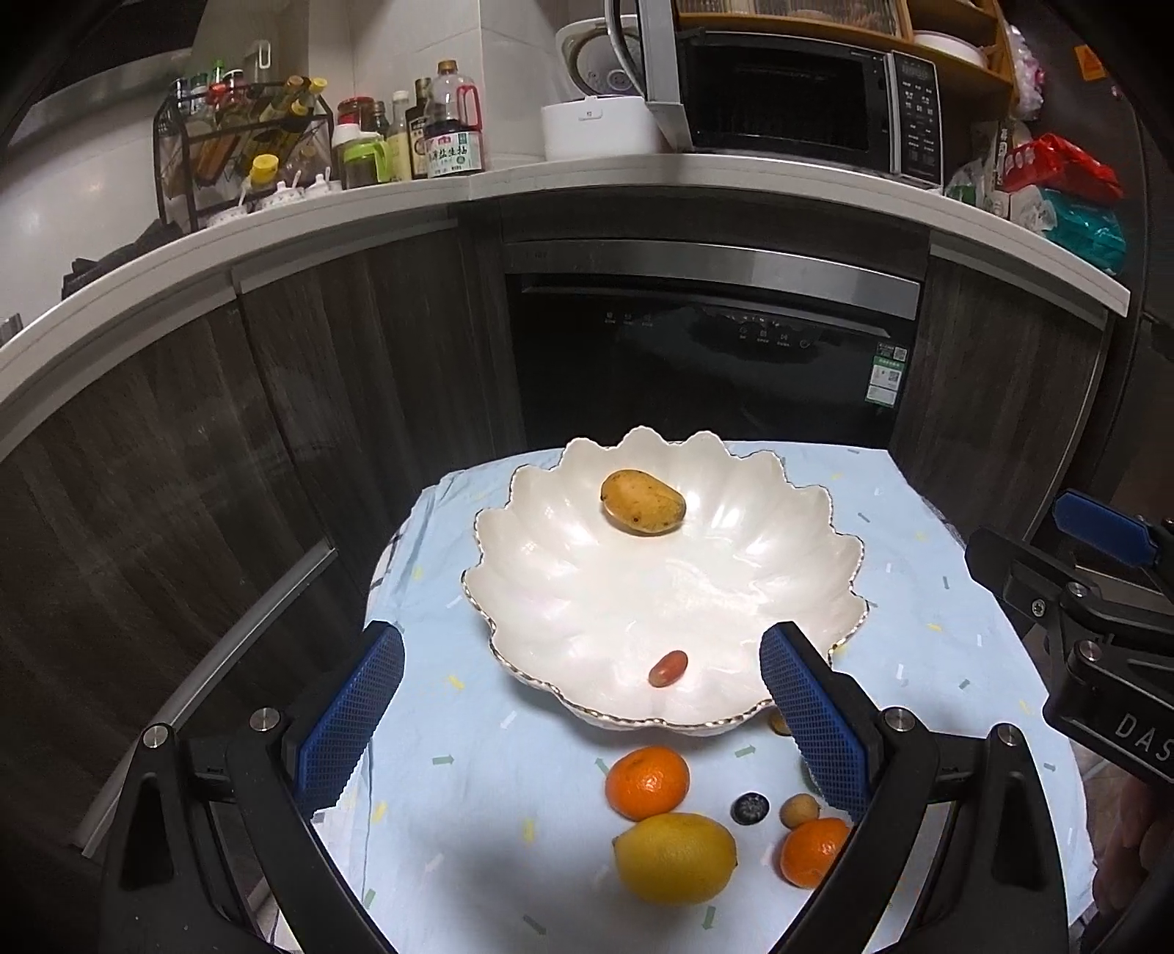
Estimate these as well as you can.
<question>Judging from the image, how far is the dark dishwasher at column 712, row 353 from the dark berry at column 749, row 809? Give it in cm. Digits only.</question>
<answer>52.8</answer>
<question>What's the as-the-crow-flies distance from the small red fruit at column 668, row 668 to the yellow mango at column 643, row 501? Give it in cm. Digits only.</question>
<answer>14.8</answer>
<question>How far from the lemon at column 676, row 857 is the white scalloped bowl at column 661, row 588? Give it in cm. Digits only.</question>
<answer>21.3</answer>
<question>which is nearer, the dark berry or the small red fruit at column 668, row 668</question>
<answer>dark berry</answer>
